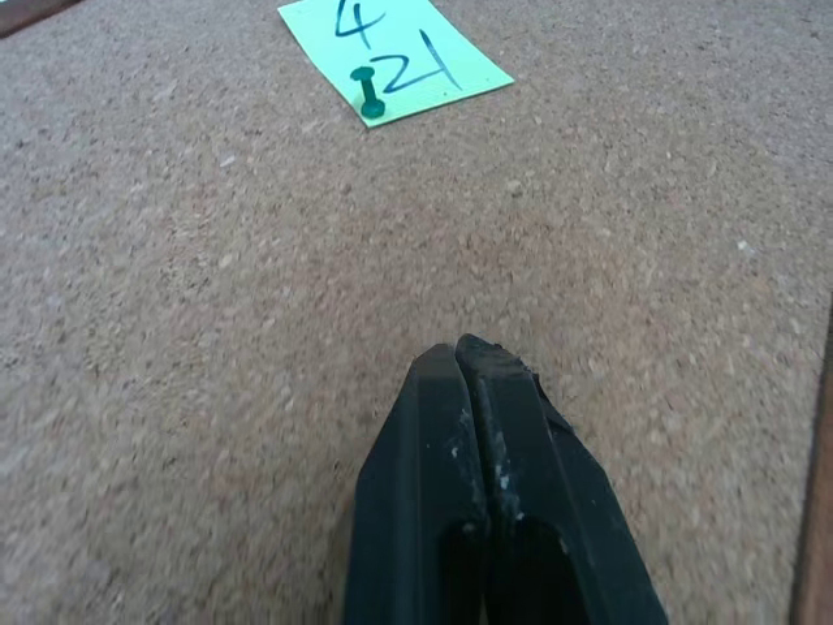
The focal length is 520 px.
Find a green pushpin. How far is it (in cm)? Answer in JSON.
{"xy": [370, 98], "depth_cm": 15.1}
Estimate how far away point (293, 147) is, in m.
0.14
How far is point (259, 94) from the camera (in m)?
0.16
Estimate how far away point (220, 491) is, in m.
0.09
